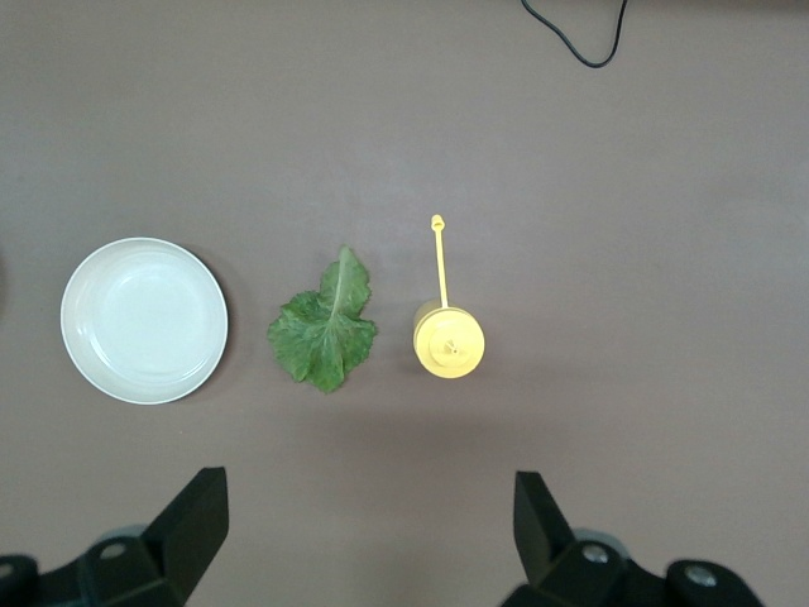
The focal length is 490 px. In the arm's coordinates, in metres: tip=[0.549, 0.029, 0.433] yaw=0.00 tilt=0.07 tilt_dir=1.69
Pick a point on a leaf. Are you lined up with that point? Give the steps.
Leaf: at (319, 335)
Where the gripper would land: (398, 338)
Offset right in the image ≈ -0.093 m
Offset up in the image ≈ 0.006 m
Image right, in the arm's axes = (cos(yaw), sin(yaw)) = (cos(0.00), sin(0.00)) = (1.000, 0.000)
Image up, in the arm's axes = (-sin(yaw), cos(yaw)) = (0.000, 1.000)
Move = offset right × image right + offset up × image up = -0.093 × (1.000, 0.000) + 0.006 × (0.000, 1.000) = (-0.093, 0.006) m
Goal = tip + move = (0.549, 0.029) + (-0.093, 0.006) = (0.456, 0.035) m
Distance to move = √((-0.093)² + 0.006²) = 0.093 m
Lined up (within 0.02 m)? 0.093 ≥ 0.02, so no
